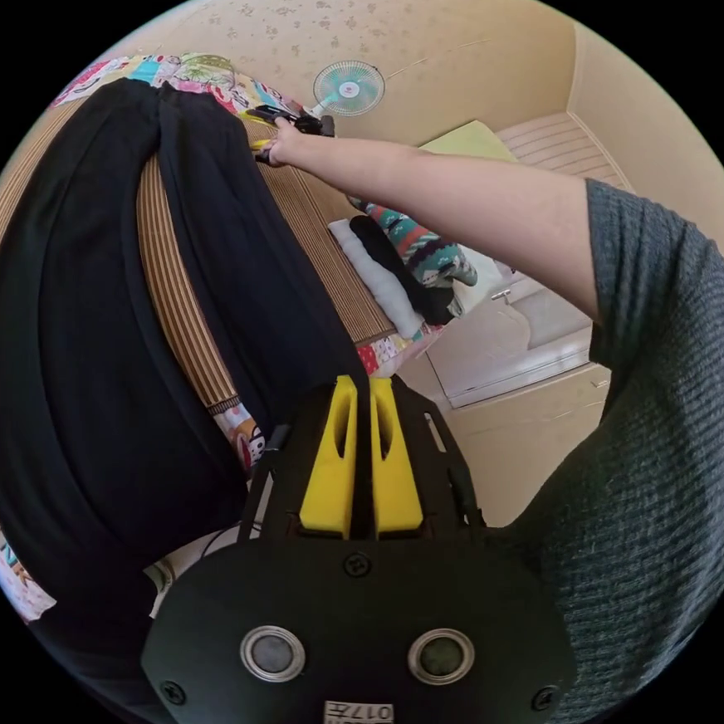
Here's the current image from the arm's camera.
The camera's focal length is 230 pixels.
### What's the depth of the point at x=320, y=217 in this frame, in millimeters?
515

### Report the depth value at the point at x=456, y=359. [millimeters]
2479

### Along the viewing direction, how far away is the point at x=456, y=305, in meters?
0.736

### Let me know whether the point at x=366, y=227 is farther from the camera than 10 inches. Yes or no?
yes

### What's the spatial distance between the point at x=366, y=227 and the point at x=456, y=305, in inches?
15.6

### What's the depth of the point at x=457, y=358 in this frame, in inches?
97.4

